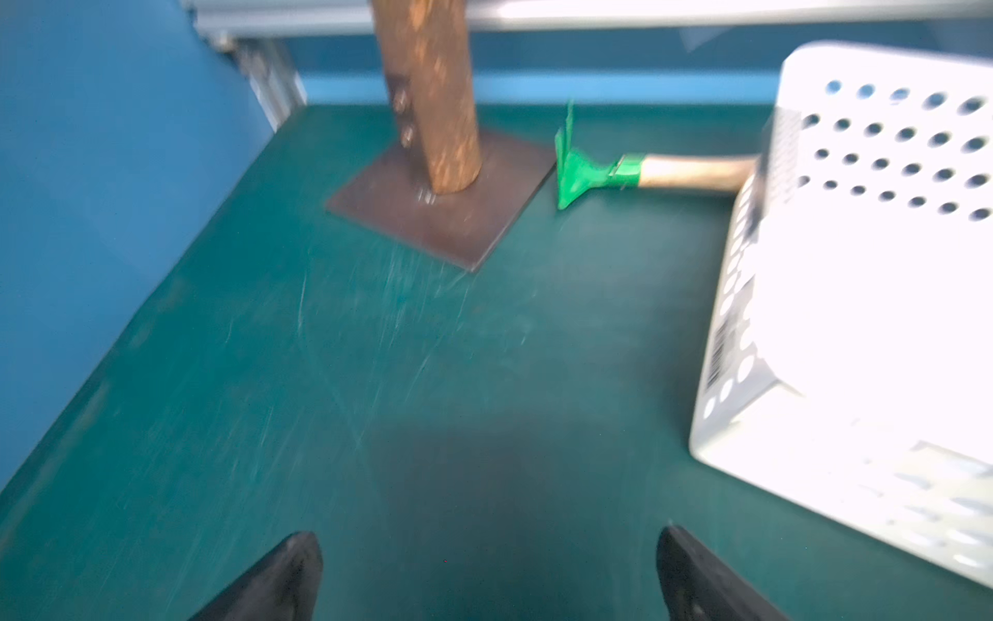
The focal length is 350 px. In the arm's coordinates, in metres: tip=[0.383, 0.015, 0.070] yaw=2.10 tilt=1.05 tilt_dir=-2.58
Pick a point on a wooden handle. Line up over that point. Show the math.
Wooden handle: pixel (691, 173)
Going straight down, the gripper lands at: (501, 545)
Offset right in the image ≈ 0.133 m
Offset up in the image ≈ 0.199 m
Image right, in the arm's axes = (cos(yaw), sin(yaw)) = (cos(2.10), sin(2.10)) = (-0.505, 0.863)
Image up, in the arm's axes = (-sin(yaw), cos(yaw)) = (-0.863, -0.505)
Move = offset right × image right + offset up × image up = 0.133 × (-0.505, 0.863) + 0.199 × (-0.863, -0.505) = (-0.239, 0.014) m
Target = tip + move = (0.383, 0.015) + (-0.239, 0.014) = (0.144, 0.029) m
Distance to move = √((-0.239)² + 0.014²) = 0.239 m
Lined up already (within 0.02 m)? 0.239 ≥ 0.02, so no
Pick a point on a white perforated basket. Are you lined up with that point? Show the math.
White perforated basket: pixel (885, 151)
Going straight down, the gripper lands at: (501, 545)
Offset right in the image ≈ 0.218 m
Offset up in the image ≈ 0.173 m
Image right, in the arm's axes = (cos(yaw), sin(yaw)) = (cos(2.10), sin(2.10)) = (-0.505, 0.863)
Image up, in the arm's axes = (-sin(yaw), cos(yaw)) = (-0.863, -0.505)
Move = offset right × image right + offset up × image up = 0.218 × (-0.505, 0.863) + 0.173 × (-0.863, -0.505) = (-0.259, 0.101) m
Target = tip + move = (0.383, 0.015) + (-0.259, 0.101) = (0.124, 0.116) m
Distance to move = √((-0.259)² + 0.101²) = 0.278 m
Lined up (within 0.02 m)? 0.278 ≥ 0.02, so no
